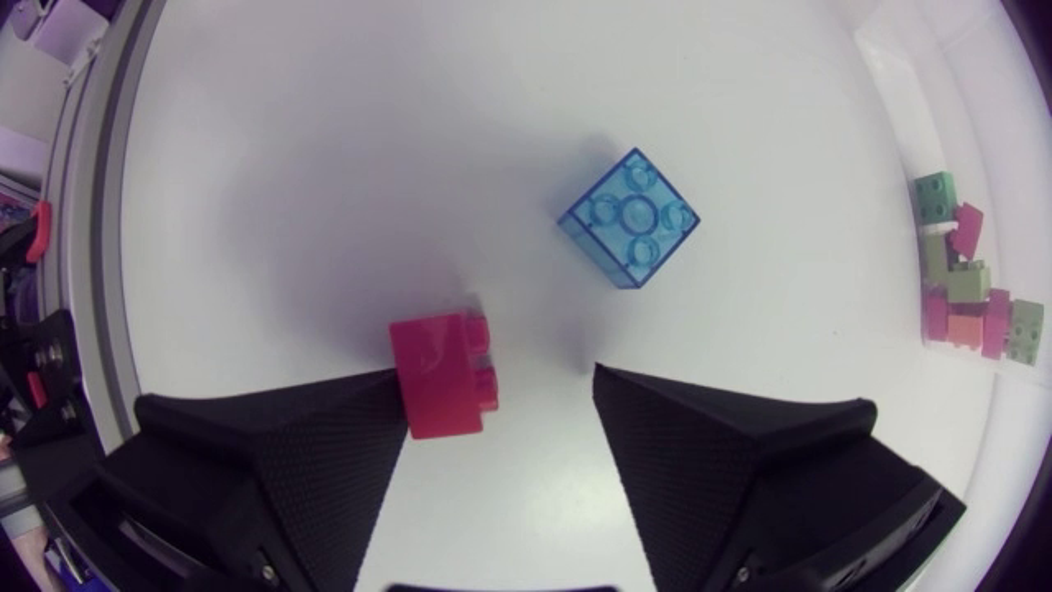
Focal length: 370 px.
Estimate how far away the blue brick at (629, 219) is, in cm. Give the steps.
Actual size ≈ 3.0 cm
Edge pixels: (596, 184), (666, 259)
Size in pixels = √((666 - 596)² + (259 - 184)²) = 103 px
Distance = focal length × actual size / size in pixels = 370 × 3.0 / 103 = 10.8 cm
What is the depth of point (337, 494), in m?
0.059
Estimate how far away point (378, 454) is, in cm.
8.1
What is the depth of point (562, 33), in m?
0.125
